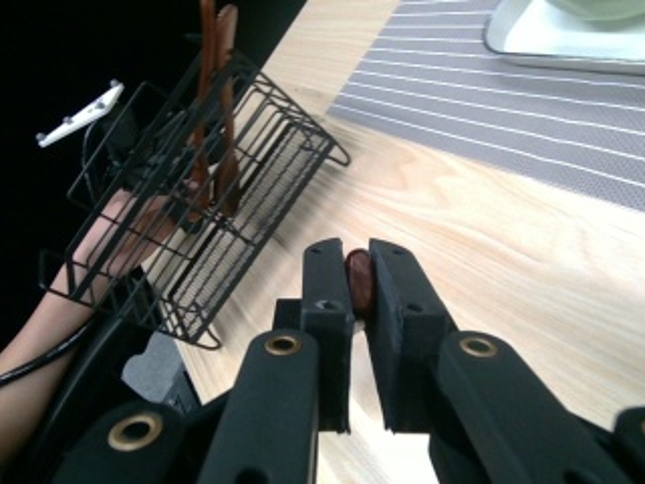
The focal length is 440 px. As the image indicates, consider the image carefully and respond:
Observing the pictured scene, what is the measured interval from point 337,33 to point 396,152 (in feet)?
0.727

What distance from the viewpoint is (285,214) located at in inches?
14.39

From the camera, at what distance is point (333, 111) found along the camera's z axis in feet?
1.372

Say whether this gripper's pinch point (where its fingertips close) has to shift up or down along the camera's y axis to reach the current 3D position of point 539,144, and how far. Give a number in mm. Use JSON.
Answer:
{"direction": "up", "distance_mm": 63}

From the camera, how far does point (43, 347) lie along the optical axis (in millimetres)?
444

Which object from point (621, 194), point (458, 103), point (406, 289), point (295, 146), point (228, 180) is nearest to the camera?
point (406, 289)

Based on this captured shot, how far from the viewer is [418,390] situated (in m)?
0.078

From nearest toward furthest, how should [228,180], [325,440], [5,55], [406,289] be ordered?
[406,289] < [325,440] < [228,180] < [5,55]

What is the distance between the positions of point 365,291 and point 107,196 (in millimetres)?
346

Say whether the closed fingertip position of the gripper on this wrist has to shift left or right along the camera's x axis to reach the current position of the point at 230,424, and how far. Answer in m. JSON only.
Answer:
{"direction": "left", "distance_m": 0.017}

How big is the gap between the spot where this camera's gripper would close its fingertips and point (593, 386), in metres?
0.146

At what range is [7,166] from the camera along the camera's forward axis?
0.984m

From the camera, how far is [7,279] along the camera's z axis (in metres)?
1.099

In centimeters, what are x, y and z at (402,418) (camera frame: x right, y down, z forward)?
(1.4, 3.2, 7.9)

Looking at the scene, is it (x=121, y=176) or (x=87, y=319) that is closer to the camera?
(x=121, y=176)

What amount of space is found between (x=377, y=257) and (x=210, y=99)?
0.737 ft

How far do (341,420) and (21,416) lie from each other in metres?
0.510

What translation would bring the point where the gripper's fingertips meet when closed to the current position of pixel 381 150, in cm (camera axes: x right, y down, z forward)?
(4.1, -7.9, 23.6)

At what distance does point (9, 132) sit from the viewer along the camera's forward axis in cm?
95.7

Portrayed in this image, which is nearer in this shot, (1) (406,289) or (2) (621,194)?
(1) (406,289)

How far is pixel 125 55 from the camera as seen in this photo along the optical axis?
1005 mm

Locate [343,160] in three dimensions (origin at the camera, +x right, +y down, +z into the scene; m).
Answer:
(0.018, -0.070, 0.376)

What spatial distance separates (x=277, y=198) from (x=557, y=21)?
25.7 centimetres

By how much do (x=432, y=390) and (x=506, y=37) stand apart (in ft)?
0.987

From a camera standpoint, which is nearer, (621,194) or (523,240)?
(621,194)

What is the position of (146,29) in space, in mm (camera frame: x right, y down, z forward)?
(-411, -496, 1004)

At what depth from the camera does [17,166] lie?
0.993 metres
